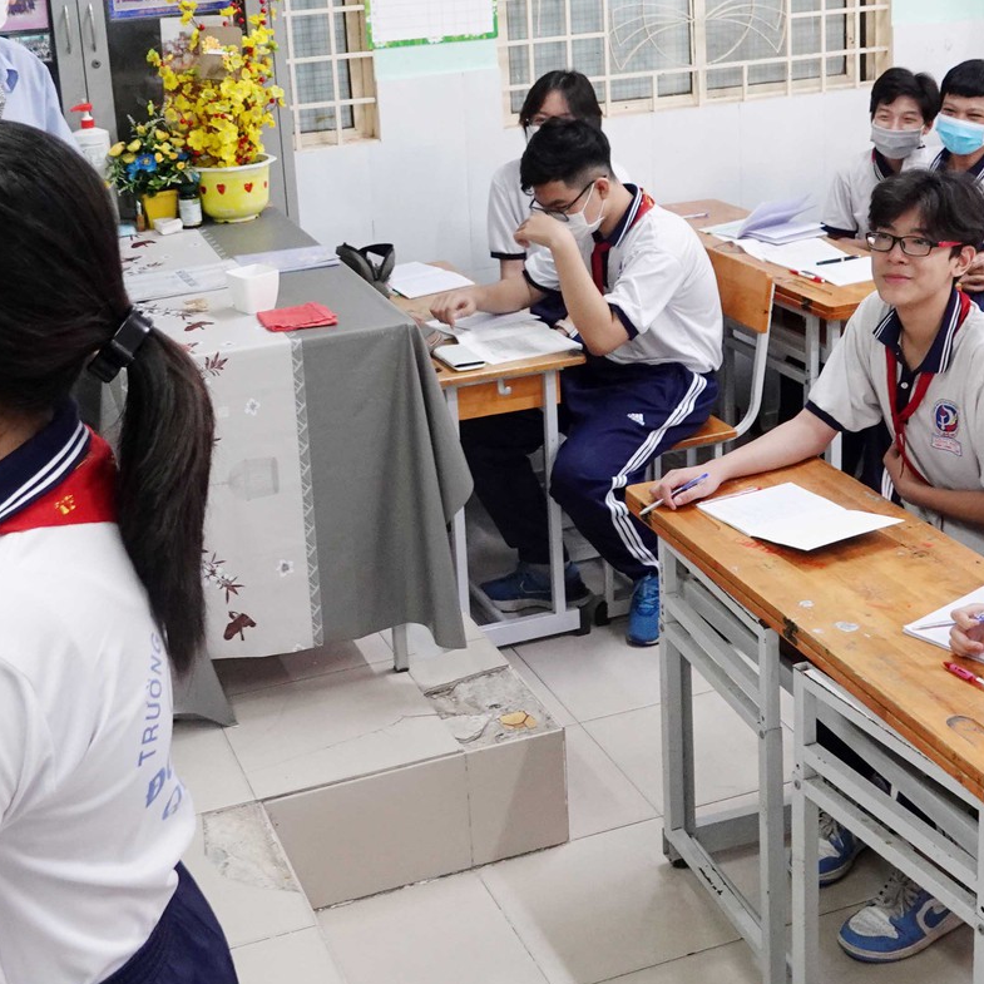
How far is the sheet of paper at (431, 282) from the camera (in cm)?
468.4
